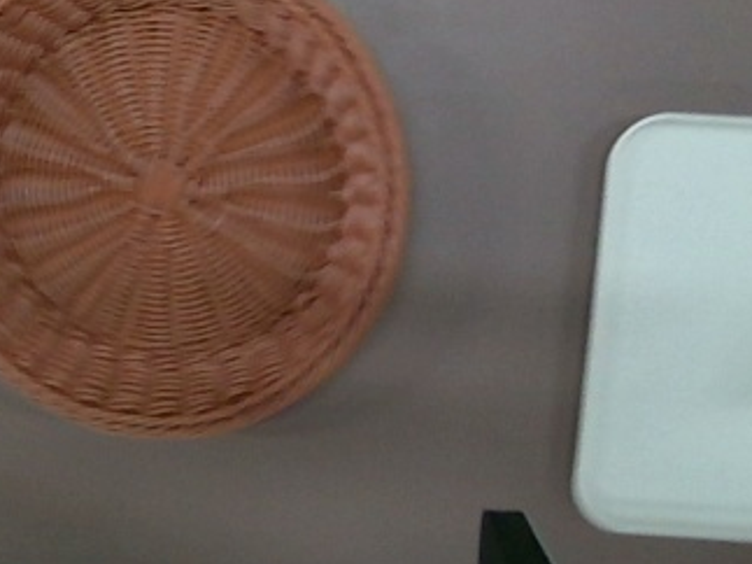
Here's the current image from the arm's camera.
Please report the up or down distance, in the wrist camera image, between the gripper's pointing line and the round reddish-brown basket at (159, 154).
A. down 0.033m B. up 0.033m
Answer: B
How much reach is still needed along the approach axis to get level with the round reddish-brown basket?
A. 0.122m B. 0.067m C. 0.402m D. 0.222m
Answer: C
What side-to-side motion aligns the claw with the round reddish-brown basket?
A. left 0.064m B. right 0.064m
Answer: A
